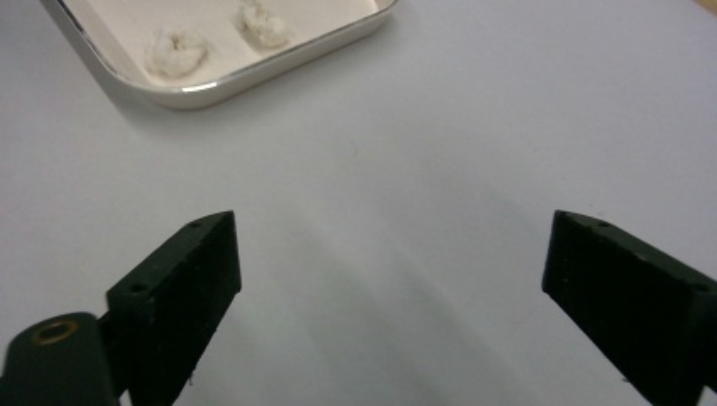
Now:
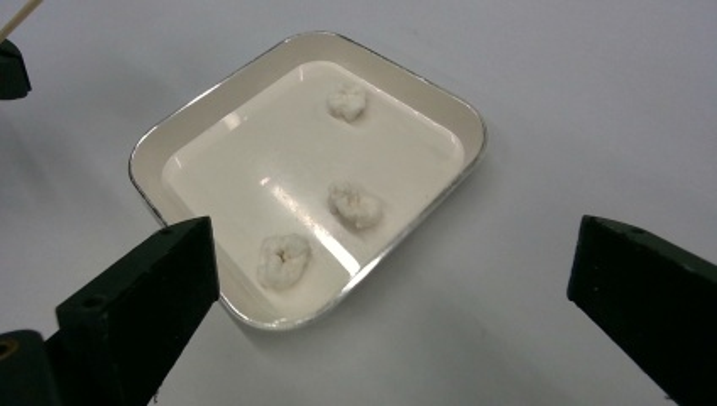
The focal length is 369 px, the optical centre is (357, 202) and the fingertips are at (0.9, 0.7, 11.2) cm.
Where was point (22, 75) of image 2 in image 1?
out of view
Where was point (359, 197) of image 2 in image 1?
[268, 15]
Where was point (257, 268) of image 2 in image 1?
[145, 49]
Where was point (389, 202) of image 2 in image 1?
[297, 32]
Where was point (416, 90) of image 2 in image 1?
out of view
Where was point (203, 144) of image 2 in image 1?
out of view
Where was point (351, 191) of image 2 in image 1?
[261, 6]
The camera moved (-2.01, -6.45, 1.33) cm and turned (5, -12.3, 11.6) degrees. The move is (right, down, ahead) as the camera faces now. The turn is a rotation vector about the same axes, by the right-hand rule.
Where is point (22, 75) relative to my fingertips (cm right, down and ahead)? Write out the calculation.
In image 1: out of view, so can't triangulate
Depth ≈ 17.1 cm
Right of the camera ≈ -15.7 cm
Down from the camera ≈ -6.0 cm
From the fingertips = (right, down, depth) - fingertips = (-15.7, -6.0, 17.1) - (0.9, 0.7, 11.2) = (-16.6, -6.7, 5.9) cm
If I closed now, would that point be between the fingertips? no
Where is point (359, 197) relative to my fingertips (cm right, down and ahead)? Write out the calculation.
In image 1: (268, 15)
Lens distortion: small
Without the rotation = (268, 15) rotated by (-5, 12.3, -11.6) degrees = (320, 72)
Disparity in y = 72 - 197 = -125 px
Pixels from centre = 72 - 202 = -130 px
Depth = (focal length * move down - pixels from centre * move ahead) / disparity = (369 * (-6.45) - (-130) * 1.33) / (-125) = (-2380.05 - (-172.9)) / (-125) = -2207.15 / (-125) = 17.7 cm
Right of the camera = (x - centre x) * depth / focal length = (359 - 357) * 17.7 / 369 = 0.1 cm
Down from the camera = (y - centre y) * depth / focal length = (197 - 202) * 17.7 / 369 = -0.2 cm
From the fingertips = (right, down, depth) - fingertips = (0.1, -0.2, 17.7) - (0.9, 0.7, 11.2) = (-0.8, -0.9, 6.5) cm
If I closed now, would that point be between the fingertips? no
